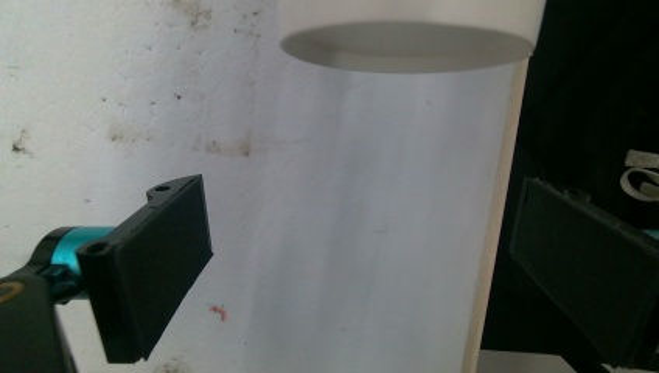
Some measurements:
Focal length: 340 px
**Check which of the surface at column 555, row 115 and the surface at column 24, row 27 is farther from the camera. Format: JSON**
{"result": "surface at column 555, row 115"}

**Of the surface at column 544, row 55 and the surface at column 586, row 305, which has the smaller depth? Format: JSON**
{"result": "surface at column 586, row 305"}

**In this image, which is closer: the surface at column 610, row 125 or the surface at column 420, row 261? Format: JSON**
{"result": "surface at column 420, row 261"}

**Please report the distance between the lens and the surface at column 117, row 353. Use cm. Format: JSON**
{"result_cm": 6.4}

